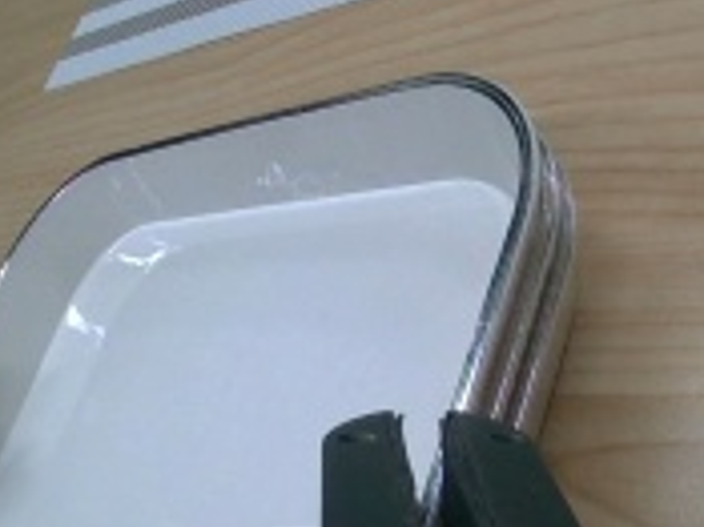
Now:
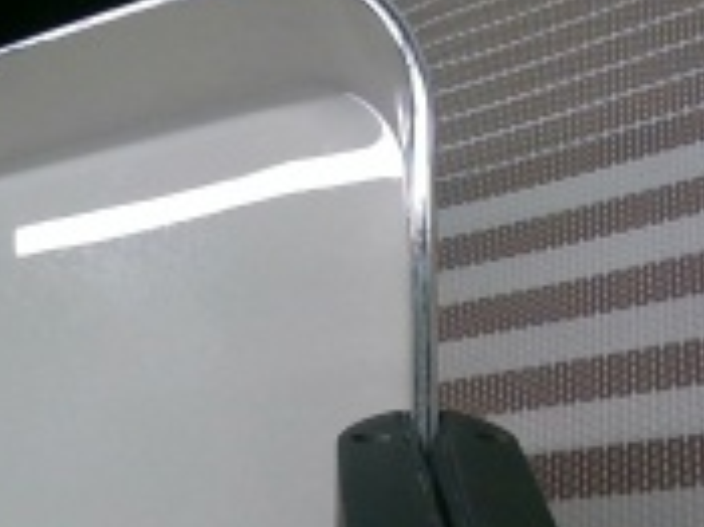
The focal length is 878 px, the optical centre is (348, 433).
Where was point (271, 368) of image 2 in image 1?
out of view
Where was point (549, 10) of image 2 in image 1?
out of view
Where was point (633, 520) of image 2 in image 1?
out of view
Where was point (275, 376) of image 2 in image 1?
out of view
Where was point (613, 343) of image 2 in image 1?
out of view
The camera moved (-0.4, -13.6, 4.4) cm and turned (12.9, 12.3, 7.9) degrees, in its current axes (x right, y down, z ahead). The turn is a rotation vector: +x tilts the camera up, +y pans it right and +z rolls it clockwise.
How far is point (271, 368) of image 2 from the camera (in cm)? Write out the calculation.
Match in image 1: out of view, so can't triangulate
Depth: about 13.8 cm
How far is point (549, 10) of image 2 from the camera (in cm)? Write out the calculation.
Match in image 1: out of view, so can't triangulate
Depth: about 26.0 cm
